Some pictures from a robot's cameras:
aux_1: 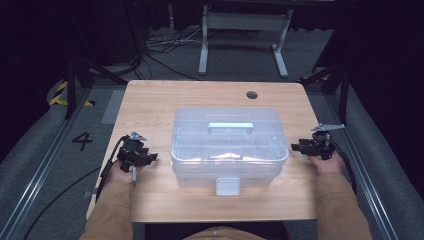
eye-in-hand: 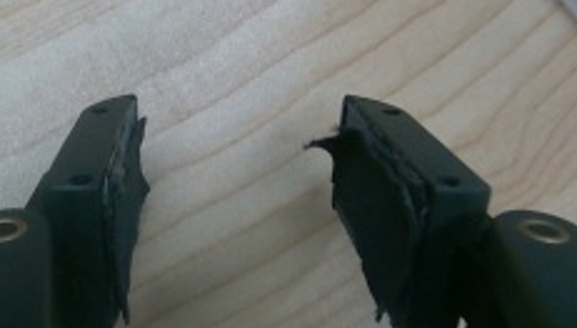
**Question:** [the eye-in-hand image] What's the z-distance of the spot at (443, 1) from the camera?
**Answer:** 5.4 inches

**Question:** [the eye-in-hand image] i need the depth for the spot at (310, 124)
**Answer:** 4.7 inches

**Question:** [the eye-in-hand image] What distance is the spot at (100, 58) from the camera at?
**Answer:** 4.4 inches

